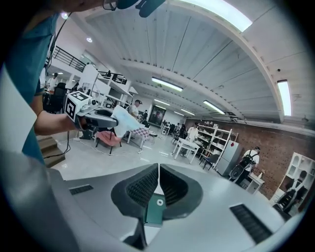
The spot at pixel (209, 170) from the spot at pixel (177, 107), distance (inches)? approx. 114.6 in
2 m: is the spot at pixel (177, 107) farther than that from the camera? yes
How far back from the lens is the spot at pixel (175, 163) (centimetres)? approx. 176.7 cm
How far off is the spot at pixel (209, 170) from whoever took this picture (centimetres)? approx. 187.1 cm
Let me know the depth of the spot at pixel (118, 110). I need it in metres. approx. 0.177 m
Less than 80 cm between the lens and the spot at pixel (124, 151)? no
